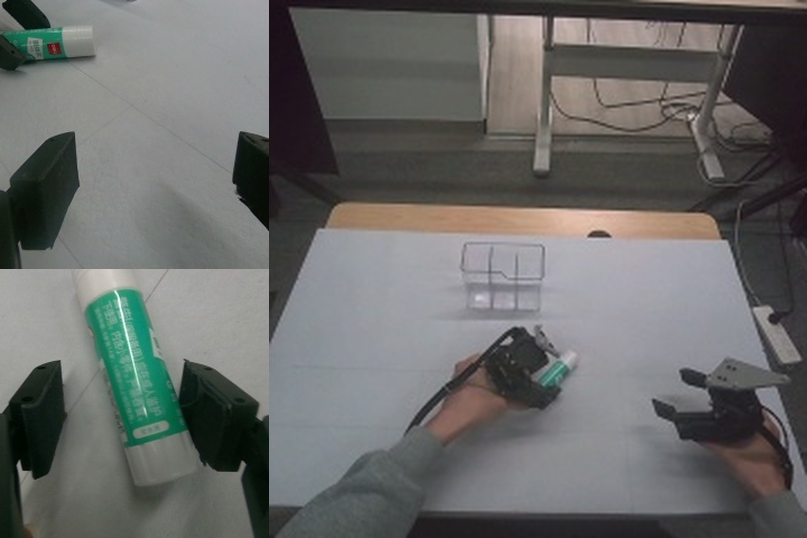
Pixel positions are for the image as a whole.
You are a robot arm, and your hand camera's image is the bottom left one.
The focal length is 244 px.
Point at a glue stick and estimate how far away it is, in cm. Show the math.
Pixel: (135, 376)
Endpoints: (107, 380), (164, 361)
Span in pixels = √((164 - 107)² + (380 - 361)²) = 60 px
Physical span ≈ 2.2 cm
Distance = focal length × physical span / span in pixels = 244 × 2.2 / 60 = 8.9 cm
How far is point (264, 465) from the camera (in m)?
0.06
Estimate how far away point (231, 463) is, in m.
0.07
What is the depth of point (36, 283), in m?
0.11
